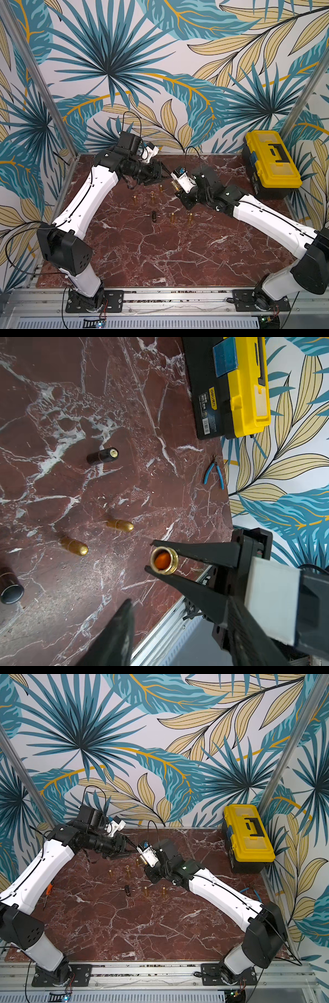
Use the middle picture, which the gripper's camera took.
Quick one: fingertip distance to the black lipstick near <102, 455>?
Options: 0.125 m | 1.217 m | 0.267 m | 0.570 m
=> 0.267 m
